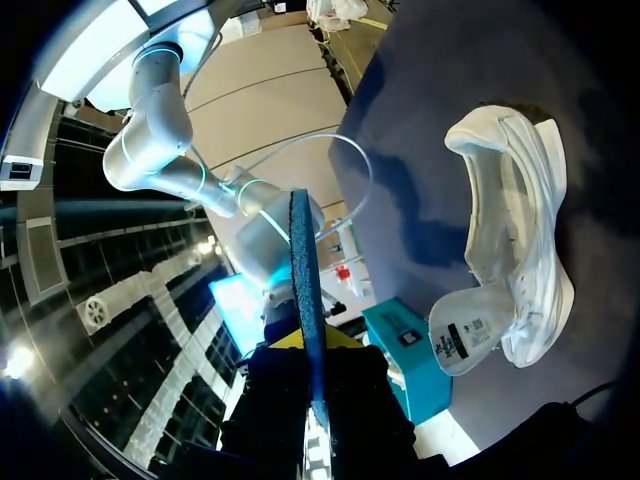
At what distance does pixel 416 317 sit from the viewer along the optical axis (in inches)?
21.79

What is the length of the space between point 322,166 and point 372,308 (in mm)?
1760

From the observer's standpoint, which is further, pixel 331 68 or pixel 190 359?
pixel 190 359

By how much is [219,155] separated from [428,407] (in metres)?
2.430

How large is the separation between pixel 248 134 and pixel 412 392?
7.641 ft

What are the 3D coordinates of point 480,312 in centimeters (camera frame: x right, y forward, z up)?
(14.7, 14.4, -6.1)

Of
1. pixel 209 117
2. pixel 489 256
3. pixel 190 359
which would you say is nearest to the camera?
pixel 489 256

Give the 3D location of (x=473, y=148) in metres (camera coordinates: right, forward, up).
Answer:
(0.121, 0.120, 0.076)

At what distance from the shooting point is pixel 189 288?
15.720ft

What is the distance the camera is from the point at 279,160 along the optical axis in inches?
79.63

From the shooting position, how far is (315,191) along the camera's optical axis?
2.184 metres

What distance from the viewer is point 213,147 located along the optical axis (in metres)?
1.852

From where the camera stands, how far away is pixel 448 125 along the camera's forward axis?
0.220m

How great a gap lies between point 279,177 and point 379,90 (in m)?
1.857

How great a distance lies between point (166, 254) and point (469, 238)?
579.7 cm

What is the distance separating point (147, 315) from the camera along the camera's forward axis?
10.253 ft

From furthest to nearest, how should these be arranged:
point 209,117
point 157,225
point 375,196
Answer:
point 157,225
point 209,117
point 375,196

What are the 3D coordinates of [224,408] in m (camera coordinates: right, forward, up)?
(-2.428, 3.838, -4.226)

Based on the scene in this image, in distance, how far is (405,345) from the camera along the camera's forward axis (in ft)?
1.515

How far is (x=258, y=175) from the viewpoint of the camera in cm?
202.7

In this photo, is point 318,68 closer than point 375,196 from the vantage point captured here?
No

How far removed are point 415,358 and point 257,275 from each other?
394 millimetres

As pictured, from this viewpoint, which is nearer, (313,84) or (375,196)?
(375,196)
